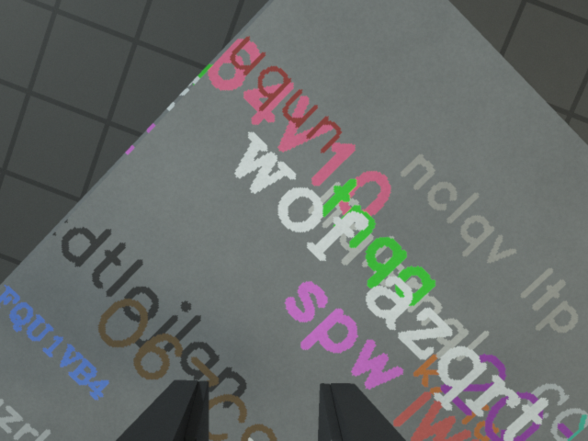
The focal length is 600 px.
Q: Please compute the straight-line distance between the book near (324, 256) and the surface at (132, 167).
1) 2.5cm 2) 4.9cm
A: 2
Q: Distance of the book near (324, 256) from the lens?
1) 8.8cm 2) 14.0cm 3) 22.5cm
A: 2
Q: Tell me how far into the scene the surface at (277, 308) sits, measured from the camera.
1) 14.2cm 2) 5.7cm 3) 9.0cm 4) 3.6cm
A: 1
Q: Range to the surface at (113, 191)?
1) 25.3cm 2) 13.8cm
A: 2
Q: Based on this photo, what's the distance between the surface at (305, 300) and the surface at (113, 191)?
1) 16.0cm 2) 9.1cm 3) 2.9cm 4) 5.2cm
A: 4
